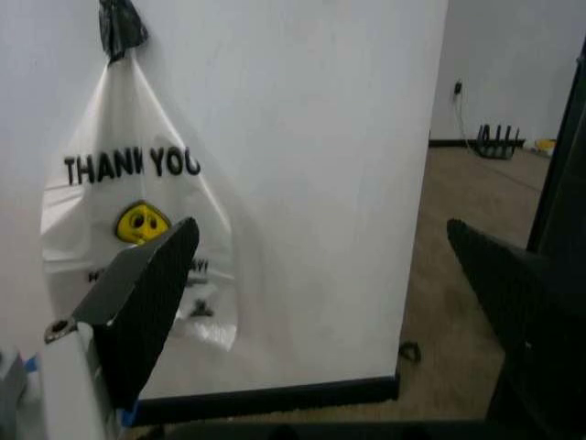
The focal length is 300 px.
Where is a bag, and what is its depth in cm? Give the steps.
Location: (126, 179)
Endpoints: (42, 209), (216, 199)
Span in pixels = √((216 − 42)² + (209 − 199)²) = 174 px
Physical span ≈ 27.0 cm
Depth = focal length × physical span / span in pixels = 300 × 27.0 / 174 = 46.6 cm
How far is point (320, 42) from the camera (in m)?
0.47
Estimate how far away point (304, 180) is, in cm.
53.1
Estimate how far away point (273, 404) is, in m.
0.66
